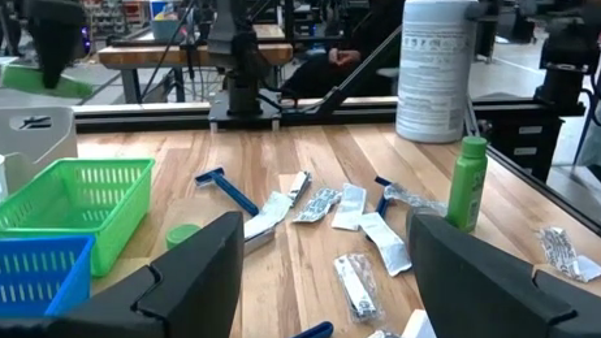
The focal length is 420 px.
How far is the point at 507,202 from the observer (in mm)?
487

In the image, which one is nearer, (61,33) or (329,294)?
(329,294)

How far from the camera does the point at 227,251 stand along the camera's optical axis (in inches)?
3.37

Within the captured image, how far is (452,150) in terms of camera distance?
63.9cm

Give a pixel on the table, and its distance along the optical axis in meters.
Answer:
(310, 260), 0.392 meters

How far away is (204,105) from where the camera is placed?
80.8 centimetres

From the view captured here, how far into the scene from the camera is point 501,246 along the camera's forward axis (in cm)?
40.8

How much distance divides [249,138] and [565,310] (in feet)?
2.13

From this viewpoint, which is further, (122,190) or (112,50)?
(112,50)

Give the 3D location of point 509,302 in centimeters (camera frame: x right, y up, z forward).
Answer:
(3.3, -2.1, 6.8)

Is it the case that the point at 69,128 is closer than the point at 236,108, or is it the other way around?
the point at 69,128

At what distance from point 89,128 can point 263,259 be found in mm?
502

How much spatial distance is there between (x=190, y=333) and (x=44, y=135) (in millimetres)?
628

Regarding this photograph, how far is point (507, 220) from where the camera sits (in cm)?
45.1

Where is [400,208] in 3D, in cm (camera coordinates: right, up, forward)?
(11.1, -4.4, 47.6)

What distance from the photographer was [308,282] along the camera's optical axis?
14.29 inches

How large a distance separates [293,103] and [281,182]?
11.35 inches

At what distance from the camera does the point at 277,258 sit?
15.55 inches
